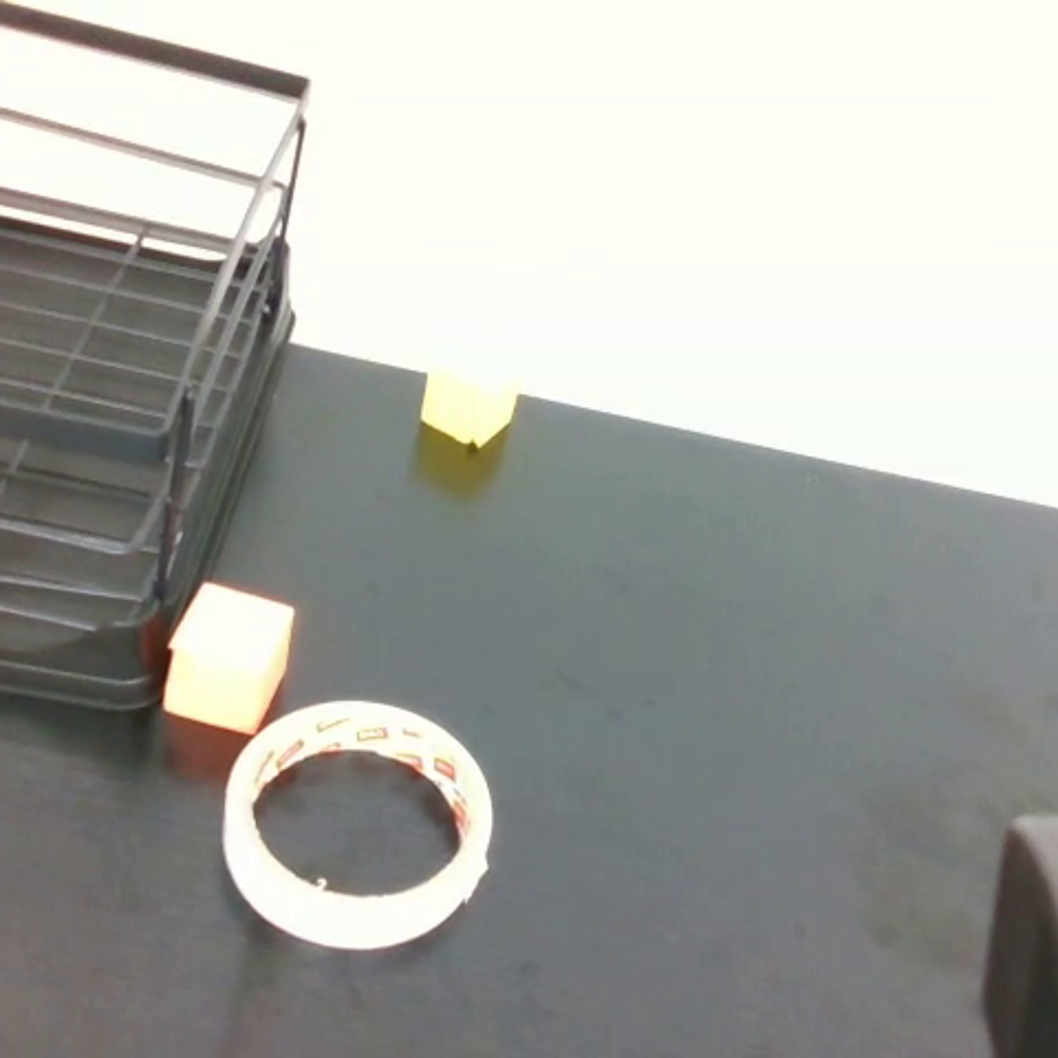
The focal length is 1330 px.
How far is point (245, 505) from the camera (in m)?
0.610
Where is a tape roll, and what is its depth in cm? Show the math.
Pixel: (311, 913)
Opposite edges: (225, 825), (490, 825)
Span in pixels = 490 − 225 = 265 px
Physical span ≈ 9.4 cm
Distance = focal length × physical span ÷ span in pixels = 1330 × 9.4 ÷ 265 = 47.2 cm
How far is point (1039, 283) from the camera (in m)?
0.722
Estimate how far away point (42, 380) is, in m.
0.618
